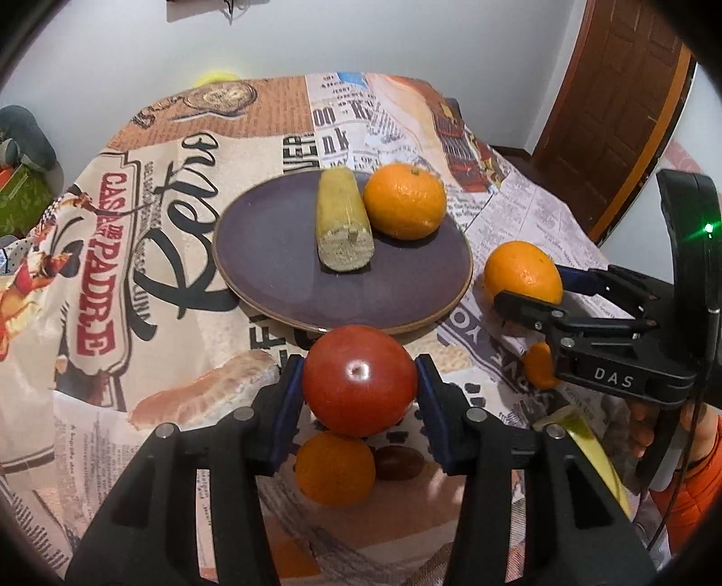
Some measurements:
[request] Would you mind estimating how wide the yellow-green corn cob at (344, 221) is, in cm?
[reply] Approximately 4cm.
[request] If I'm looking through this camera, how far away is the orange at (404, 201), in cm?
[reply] 19cm from the camera.
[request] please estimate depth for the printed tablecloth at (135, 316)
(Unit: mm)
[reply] 150mm from the camera.
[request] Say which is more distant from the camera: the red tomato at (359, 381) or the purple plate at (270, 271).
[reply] The purple plate is more distant.
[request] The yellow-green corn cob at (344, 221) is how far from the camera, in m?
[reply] It's about 0.17m away.
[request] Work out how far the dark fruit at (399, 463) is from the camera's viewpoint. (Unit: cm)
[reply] It's roughly 11cm from the lens.
